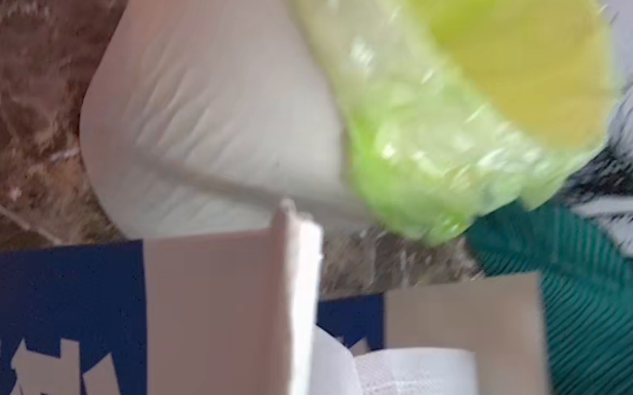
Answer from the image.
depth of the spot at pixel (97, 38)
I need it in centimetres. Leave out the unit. 48.4
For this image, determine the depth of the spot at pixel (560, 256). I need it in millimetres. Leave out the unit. 781
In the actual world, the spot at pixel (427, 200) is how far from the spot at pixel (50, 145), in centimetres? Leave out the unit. 29.9
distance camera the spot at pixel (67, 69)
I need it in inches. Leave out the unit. 17.8
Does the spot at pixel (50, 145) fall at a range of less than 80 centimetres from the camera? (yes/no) Yes
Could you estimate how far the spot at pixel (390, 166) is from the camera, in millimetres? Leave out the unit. 264
